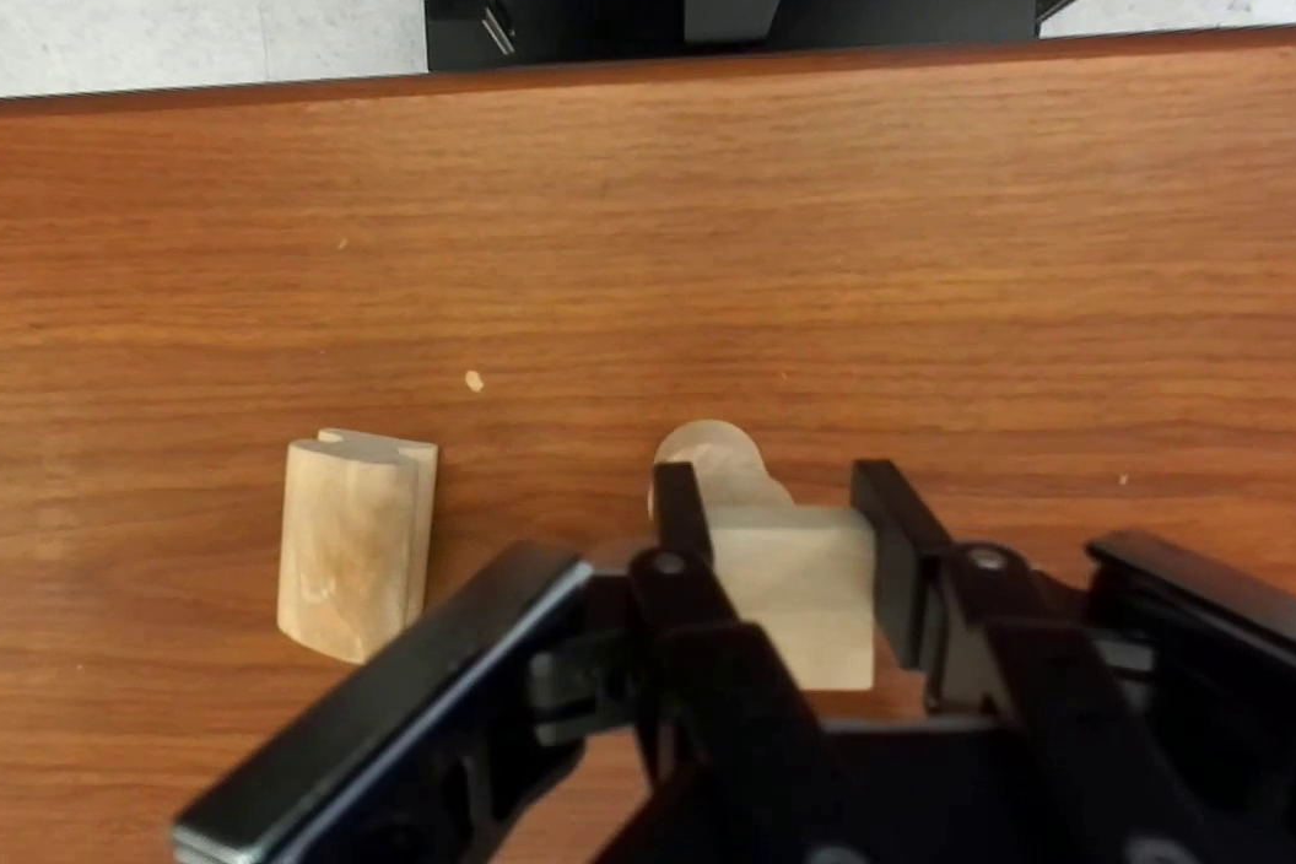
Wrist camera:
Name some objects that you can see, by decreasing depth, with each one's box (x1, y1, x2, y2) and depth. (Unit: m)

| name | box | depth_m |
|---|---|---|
| wooden block | [277, 428, 437, 663] | 0.216 |
| wooden block | [706, 506, 875, 690] | 0.159 |

